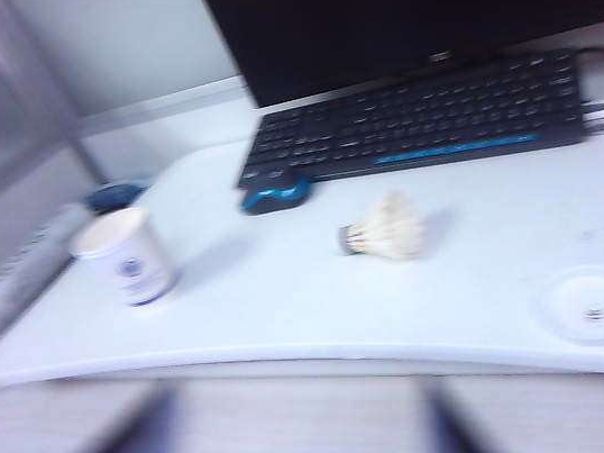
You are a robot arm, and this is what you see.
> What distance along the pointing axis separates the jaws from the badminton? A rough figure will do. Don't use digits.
thirty centimetres
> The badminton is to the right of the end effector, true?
yes
